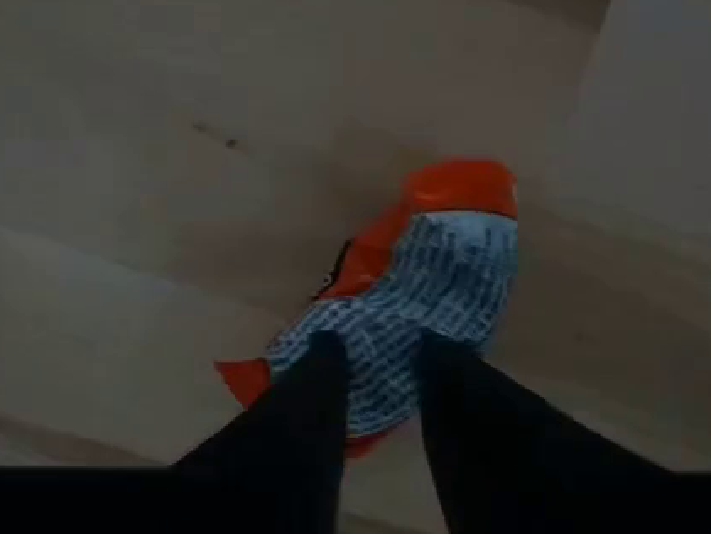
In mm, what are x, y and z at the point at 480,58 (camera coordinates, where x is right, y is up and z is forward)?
(26, 44, 116)

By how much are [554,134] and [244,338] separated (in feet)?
0.269

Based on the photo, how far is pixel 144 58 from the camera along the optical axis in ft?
0.382

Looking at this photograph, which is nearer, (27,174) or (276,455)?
(276,455)

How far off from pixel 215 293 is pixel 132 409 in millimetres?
35

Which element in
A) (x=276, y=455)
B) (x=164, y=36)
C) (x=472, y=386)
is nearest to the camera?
(x=276, y=455)

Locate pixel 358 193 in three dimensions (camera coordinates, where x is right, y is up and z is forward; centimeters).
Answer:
(0.1, 1.6, 12.1)

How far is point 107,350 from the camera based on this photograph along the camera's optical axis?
0.414ft

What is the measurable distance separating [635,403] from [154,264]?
0.373ft

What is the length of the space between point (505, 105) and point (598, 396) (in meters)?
0.068

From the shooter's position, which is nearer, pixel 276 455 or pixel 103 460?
pixel 276 455

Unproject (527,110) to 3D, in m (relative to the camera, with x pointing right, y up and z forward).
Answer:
(0.036, 0.033, 0.118)

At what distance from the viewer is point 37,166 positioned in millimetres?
120

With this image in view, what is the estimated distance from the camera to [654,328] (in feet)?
0.407

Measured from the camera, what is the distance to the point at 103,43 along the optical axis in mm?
116

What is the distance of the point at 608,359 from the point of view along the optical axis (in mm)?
125

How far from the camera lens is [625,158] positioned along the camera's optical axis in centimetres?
11.9

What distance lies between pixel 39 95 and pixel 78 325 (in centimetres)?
5.3

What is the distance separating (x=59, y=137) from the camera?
0.391 ft

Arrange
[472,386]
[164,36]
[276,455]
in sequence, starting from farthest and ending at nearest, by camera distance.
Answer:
1. [164,36]
2. [472,386]
3. [276,455]

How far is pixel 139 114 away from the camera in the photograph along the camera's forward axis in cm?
11.8

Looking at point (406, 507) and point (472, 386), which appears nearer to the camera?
point (472, 386)

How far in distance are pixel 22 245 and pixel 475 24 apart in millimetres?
112
